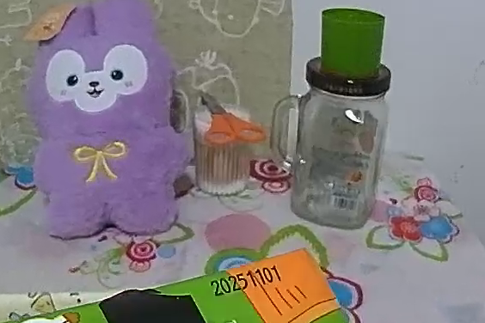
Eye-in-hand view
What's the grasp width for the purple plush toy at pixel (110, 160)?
about 11.9 cm

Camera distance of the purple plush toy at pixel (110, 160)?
about 43.8 cm

